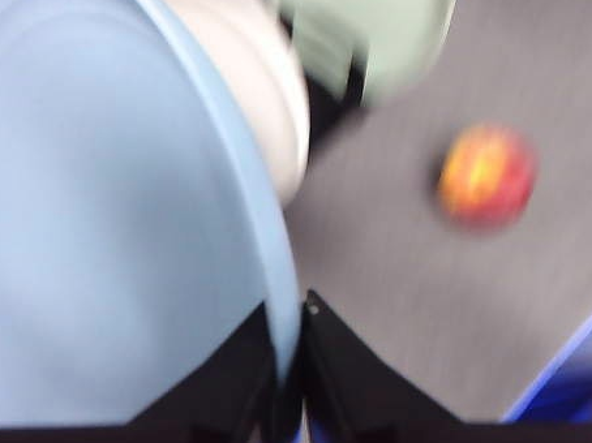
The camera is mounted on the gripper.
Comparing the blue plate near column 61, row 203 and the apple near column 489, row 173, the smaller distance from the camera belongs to the blue plate.
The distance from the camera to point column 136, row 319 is 18 cm.
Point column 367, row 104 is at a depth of 55 cm.
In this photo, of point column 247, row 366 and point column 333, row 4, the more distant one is point column 333, row 4.
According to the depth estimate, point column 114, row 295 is 18 cm from the camera.
